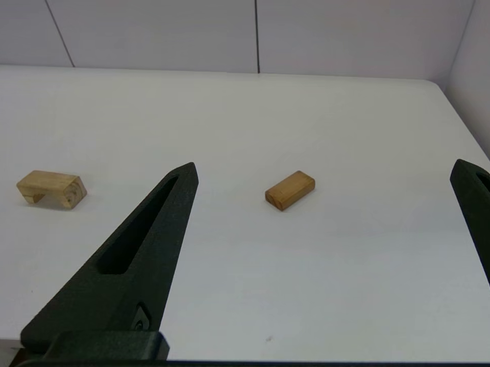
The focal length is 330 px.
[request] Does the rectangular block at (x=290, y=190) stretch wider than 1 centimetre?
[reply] yes
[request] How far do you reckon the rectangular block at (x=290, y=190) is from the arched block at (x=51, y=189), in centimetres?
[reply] 26.2 centimetres
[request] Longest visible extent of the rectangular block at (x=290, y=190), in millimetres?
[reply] 61 millimetres
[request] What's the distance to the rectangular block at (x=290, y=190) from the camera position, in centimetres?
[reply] 38.6 centimetres
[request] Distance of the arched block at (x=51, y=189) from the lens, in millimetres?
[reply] 356 millimetres
